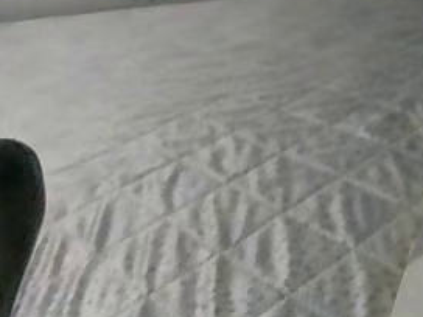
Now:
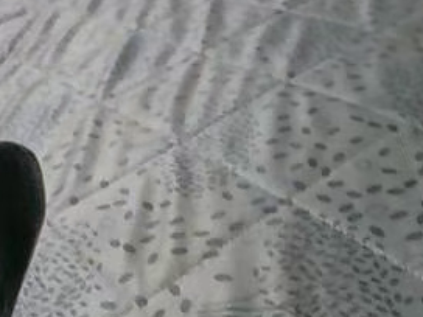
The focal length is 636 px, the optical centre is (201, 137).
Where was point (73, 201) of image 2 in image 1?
out of view
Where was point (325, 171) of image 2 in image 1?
out of view
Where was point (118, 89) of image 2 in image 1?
out of view
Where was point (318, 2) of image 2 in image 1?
[315, 284]
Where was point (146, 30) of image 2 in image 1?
[154, 292]
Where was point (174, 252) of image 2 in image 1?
out of view
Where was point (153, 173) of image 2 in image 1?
out of view
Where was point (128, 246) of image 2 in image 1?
out of view
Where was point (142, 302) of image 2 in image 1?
out of view
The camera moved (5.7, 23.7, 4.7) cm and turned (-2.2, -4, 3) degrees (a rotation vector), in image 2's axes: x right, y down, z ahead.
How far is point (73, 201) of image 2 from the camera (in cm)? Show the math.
Same point in image 1: out of view, so can't triangulate
Depth by eye ≈ 38.7 cm
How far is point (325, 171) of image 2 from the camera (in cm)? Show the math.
Same point in image 1: out of view, so can't triangulate
Depth by eye ≈ 35.7 cm
